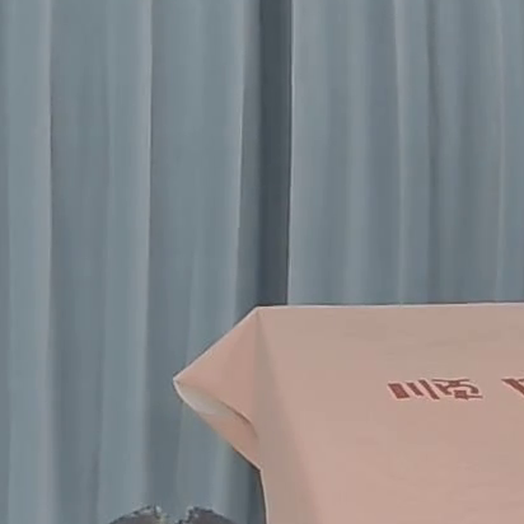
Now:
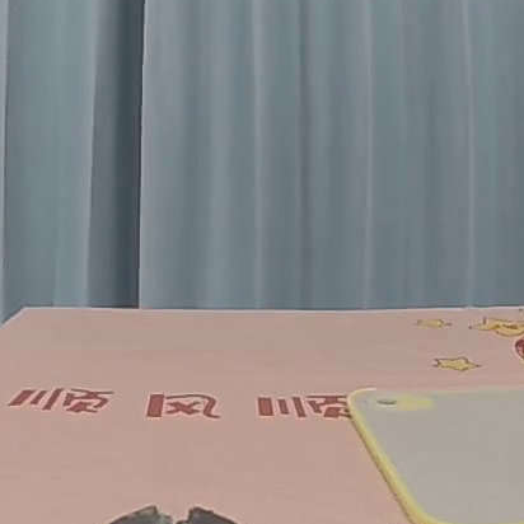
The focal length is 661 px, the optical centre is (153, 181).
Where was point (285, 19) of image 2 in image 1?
[419, 25]
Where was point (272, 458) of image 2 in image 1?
out of view
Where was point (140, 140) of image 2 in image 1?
[287, 141]
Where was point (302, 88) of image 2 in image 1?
[434, 91]
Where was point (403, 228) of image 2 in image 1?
out of view
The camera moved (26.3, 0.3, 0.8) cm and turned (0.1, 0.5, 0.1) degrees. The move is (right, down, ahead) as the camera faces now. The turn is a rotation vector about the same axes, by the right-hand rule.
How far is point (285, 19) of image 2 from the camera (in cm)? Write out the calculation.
Match in image 1: (419, 25)
Lens distortion: too large to triangulate
Depth by eye ≈ 123.9 cm
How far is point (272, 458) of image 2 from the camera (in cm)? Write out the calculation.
Match in image 1: out of view, so can't triangulate
Depth by eye ≈ 34.6 cm
